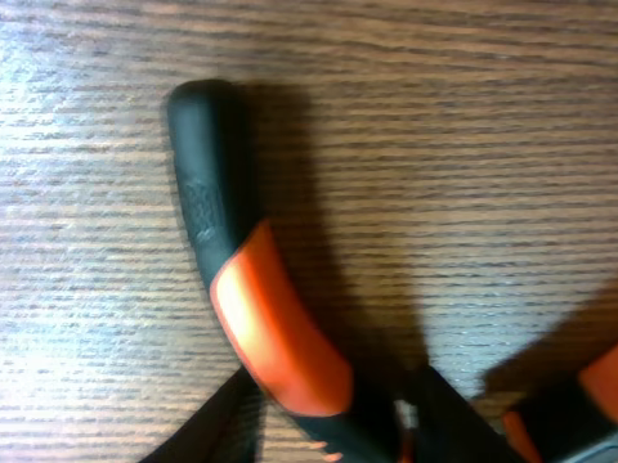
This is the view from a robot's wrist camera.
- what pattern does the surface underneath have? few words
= fine streaky wood grain
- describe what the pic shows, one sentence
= A close-up of curved black and orange grips, like the handles of a hand tool, on a brown wooden surface with dark blurry shapes at the bottom edge.
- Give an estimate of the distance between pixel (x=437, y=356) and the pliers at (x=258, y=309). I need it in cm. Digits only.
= 4.5
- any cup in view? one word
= No
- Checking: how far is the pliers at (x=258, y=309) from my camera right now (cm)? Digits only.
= 7.1
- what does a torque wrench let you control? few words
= how tightly a fastener is turned
